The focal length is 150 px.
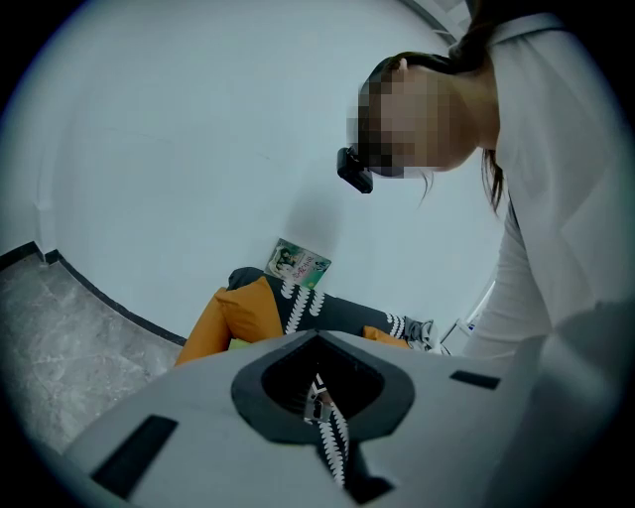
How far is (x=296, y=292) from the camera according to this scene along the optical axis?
21.32 inches

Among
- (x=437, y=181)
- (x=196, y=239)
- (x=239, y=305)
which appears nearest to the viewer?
(x=239, y=305)

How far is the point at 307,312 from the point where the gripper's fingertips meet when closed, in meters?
0.48

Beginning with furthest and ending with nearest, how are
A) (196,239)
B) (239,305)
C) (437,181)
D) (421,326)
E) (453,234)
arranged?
1. (421,326)
2. (453,234)
3. (437,181)
4. (196,239)
5. (239,305)

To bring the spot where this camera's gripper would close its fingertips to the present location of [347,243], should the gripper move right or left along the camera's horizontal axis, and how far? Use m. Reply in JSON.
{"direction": "right", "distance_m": 0.101}

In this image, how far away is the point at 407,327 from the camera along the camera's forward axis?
0.78 metres

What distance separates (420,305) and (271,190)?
1030mm

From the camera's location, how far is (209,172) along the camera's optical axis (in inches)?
14.03

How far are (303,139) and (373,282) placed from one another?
619mm

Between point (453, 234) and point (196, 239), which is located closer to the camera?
point (196, 239)

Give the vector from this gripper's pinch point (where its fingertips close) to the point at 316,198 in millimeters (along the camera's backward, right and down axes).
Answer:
(-360, -17, -237)

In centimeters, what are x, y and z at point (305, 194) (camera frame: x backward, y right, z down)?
(-45.7, -4.4, -19.3)

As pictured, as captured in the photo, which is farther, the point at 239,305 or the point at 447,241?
the point at 447,241

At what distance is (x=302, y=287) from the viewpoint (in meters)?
0.55

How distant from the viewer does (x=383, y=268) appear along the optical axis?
635mm

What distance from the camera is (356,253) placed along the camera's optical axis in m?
0.57

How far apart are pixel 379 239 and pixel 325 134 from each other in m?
0.43

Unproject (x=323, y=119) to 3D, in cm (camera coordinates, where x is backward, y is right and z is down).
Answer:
(-38.3, 1.7, -43.7)

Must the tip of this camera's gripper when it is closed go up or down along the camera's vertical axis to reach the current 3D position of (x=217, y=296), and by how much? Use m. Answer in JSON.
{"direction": "down", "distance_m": 0.051}

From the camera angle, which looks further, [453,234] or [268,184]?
[453,234]

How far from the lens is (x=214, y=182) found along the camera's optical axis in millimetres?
371

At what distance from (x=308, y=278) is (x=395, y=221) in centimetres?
42.3

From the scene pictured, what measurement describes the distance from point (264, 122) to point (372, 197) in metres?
0.44

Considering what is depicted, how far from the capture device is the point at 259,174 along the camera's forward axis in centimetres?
40.1

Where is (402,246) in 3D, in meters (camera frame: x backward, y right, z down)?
(-0.624, 0.377, -0.039)

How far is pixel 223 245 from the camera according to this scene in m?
0.44

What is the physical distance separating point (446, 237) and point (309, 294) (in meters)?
0.82
